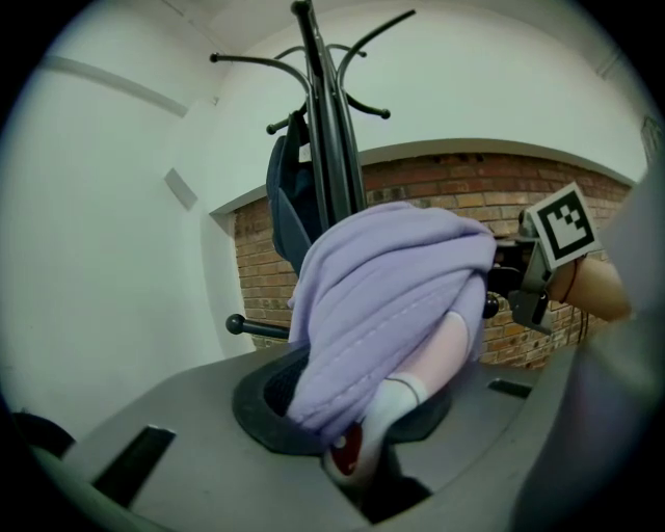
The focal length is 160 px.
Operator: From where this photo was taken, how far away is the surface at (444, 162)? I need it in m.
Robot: 0.457 m
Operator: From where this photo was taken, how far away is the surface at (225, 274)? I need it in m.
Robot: 0.755 m
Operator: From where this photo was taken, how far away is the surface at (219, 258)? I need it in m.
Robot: 0.730 m
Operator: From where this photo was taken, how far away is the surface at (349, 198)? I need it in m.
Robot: 0.159 m
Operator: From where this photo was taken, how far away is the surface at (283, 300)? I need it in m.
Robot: 0.723 m
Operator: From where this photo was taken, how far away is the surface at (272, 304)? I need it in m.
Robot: 0.747 m
